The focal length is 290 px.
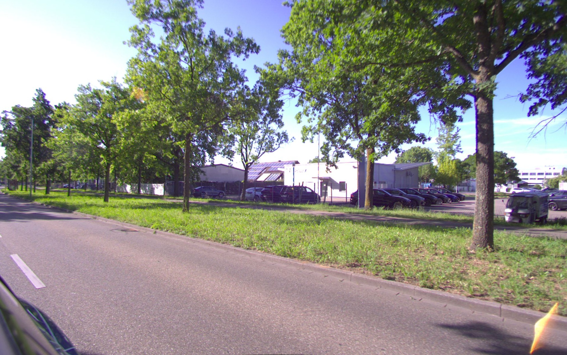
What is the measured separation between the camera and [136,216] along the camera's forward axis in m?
12.7

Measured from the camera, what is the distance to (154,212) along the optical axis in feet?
47.6

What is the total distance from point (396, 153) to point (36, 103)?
1730 inches

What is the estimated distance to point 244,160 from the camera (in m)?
25.1

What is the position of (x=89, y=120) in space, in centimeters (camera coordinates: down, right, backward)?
(-397, -1385, -2151)

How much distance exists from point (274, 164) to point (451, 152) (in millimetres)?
35966

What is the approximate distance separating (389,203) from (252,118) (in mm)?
13774

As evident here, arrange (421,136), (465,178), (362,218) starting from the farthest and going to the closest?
(465,178) → (421,136) → (362,218)

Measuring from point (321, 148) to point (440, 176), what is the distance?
35.0m

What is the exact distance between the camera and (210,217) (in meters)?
12.4

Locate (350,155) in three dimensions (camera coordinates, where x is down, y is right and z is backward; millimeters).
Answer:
(-1487, 5166, -21276)

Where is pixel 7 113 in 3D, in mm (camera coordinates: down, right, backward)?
(-6398, -28223, -30662)

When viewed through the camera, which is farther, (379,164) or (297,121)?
(379,164)

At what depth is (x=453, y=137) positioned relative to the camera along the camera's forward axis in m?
52.0

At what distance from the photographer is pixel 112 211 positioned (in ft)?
49.5

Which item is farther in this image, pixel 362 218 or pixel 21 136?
pixel 21 136

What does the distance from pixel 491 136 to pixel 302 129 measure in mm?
13445

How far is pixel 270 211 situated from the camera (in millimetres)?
15946

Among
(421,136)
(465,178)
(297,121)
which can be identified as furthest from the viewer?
(465,178)

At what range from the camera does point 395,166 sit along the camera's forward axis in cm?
4372

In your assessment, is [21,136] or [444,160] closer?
[21,136]

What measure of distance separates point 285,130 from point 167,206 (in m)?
10.5

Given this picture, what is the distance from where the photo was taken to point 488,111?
6.02 meters
